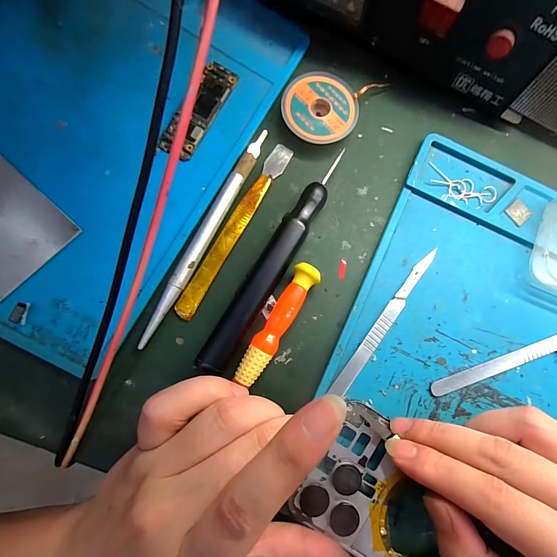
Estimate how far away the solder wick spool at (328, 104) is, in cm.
19.3
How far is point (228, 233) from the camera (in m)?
0.185
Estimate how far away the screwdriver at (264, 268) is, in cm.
18.0
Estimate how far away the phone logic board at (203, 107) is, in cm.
18.6
